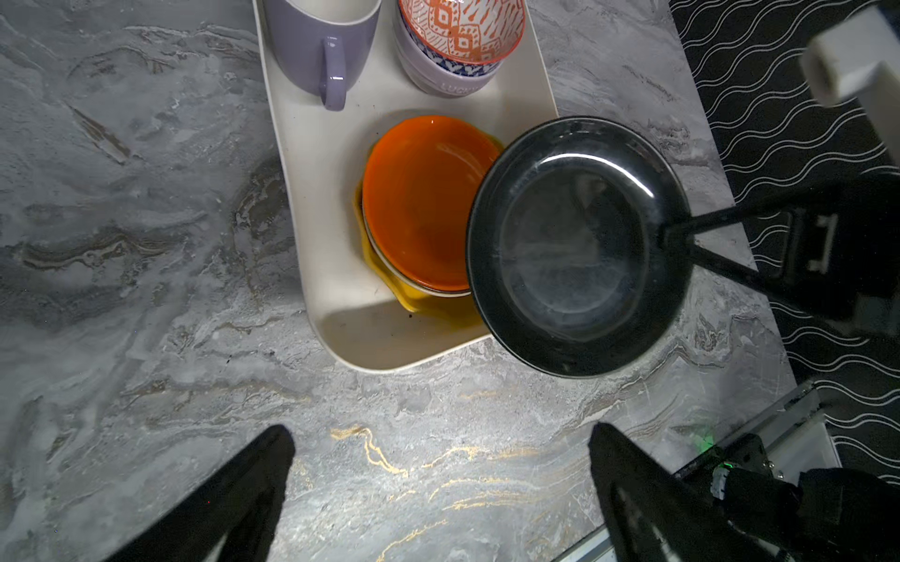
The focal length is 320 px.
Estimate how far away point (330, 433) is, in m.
0.253
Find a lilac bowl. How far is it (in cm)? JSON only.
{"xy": [436, 80], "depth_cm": 29.5}
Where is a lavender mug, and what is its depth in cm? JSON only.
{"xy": [320, 32], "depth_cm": 23.0}
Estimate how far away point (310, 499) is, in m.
0.239
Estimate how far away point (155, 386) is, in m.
0.220
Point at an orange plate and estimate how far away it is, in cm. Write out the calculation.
Pixel: (432, 158)
Endpoints: (406, 276), (442, 116)
Apparent size = √((442 − 406)² + (276 − 116)²) = 164 px
Physical size ≈ 14.9 cm
Distance = focal length × physical size ÷ apparent size = 320 × 14.9 ÷ 164 = 29.1 cm
